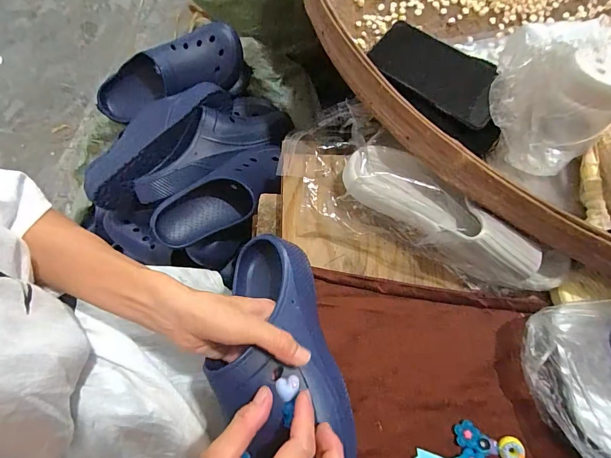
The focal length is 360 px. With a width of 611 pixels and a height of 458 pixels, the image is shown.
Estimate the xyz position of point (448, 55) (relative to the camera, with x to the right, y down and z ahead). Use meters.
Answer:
(0.174, -0.211, 0.441)

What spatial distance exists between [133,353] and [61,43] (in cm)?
163.6

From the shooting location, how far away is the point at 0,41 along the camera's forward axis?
4.834 feet

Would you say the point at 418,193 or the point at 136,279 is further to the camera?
the point at 418,193

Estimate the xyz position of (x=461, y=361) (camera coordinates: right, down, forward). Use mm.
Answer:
(174, 147, 403)

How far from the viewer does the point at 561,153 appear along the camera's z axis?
0.400m

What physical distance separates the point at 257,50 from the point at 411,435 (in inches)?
35.06

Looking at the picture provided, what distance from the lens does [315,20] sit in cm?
43.2

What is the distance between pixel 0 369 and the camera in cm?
22.4

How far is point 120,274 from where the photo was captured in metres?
0.311

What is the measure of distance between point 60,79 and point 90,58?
15.2cm

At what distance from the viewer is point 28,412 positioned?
244 mm

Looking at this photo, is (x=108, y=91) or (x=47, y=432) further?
(x=108, y=91)

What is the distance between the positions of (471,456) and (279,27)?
3.356 feet

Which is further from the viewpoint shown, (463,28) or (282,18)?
(282,18)

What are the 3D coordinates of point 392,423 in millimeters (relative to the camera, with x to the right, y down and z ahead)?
(90, 201, 374)

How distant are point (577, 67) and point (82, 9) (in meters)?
1.842

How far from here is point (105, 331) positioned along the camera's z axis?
0.386 meters

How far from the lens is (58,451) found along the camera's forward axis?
29.0 centimetres

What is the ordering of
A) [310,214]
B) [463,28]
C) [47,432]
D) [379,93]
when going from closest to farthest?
[47,432], [379,93], [310,214], [463,28]

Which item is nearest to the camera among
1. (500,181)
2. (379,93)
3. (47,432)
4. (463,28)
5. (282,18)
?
(47,432)

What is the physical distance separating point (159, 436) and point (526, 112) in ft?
1.702

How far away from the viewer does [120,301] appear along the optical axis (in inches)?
12.36
